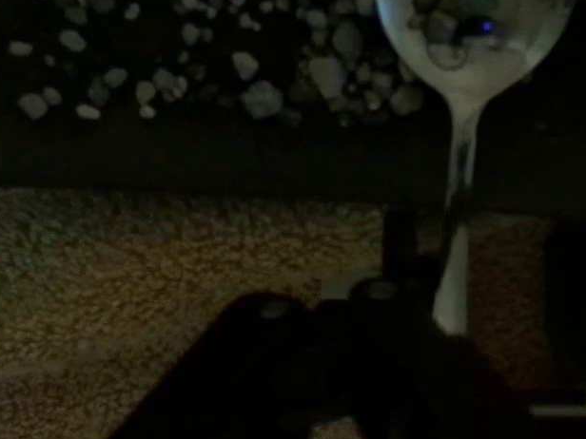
the fuzzy tan cloth at <11, 330> camera distance = 202mm.
pixel <132, 140> depth from viewpoint = 174mm.
viewer distance to pixel <518, 297> = 180mm.
pixel <330, 249> depth value = 180mm.
lens-to-pixel <87, 167> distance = 177mm.
